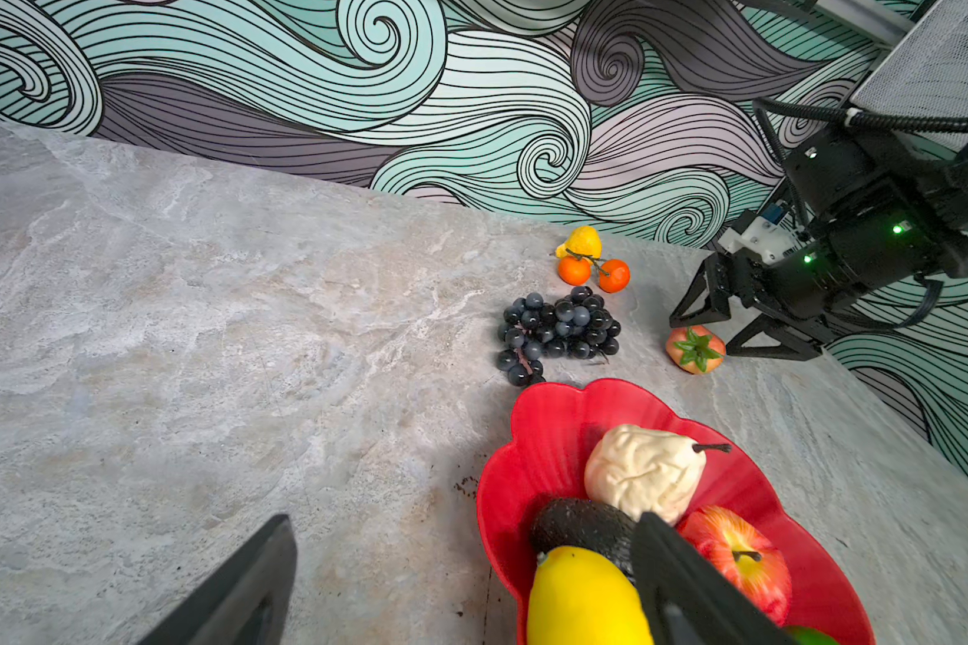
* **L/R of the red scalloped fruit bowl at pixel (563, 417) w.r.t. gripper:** right
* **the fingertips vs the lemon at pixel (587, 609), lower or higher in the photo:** higher
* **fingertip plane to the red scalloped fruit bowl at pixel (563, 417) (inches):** 7.2
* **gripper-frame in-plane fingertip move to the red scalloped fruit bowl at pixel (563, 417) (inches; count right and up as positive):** [3.1, -5.4]
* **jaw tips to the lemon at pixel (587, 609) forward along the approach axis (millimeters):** 38
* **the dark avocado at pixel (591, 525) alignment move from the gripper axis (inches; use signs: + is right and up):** [3.1, -5.4]
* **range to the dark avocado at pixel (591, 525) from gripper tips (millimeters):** 184
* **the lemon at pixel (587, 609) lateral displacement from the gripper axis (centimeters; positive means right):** 5.5
